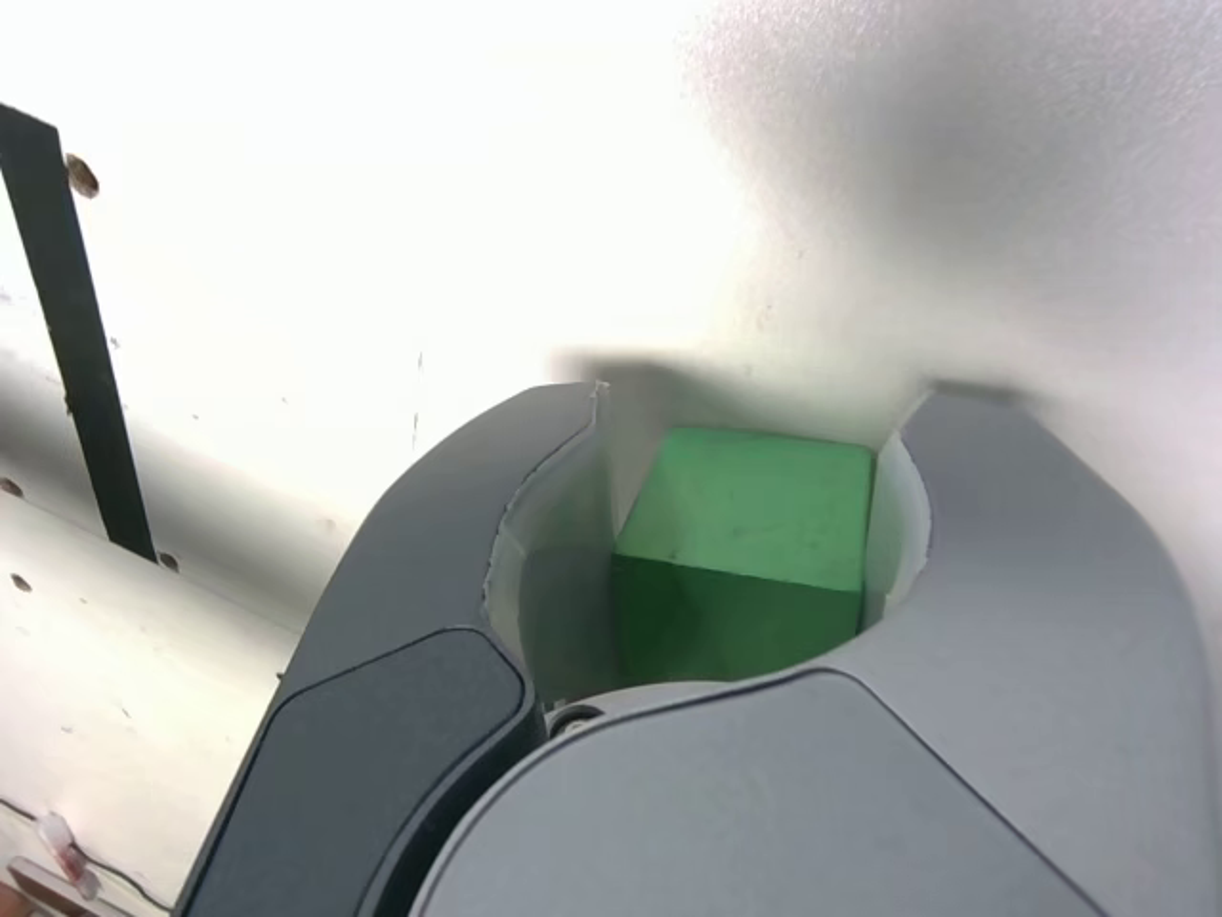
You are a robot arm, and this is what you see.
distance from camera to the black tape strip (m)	0.17
